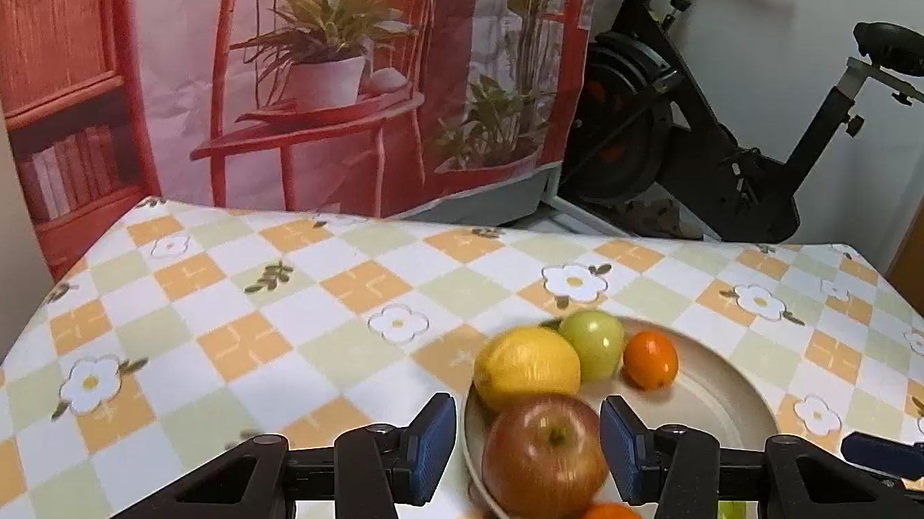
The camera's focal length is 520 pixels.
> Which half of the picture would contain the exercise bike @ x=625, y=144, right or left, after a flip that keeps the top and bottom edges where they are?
left
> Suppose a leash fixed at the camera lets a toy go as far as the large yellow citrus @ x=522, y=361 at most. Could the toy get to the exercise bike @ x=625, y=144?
no
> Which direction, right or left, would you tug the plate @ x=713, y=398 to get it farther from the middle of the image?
right
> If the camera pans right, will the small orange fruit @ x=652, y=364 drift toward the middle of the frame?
yes
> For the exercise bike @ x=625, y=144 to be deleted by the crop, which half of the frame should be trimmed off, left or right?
right
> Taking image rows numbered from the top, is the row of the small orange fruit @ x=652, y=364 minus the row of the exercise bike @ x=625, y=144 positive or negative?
positive
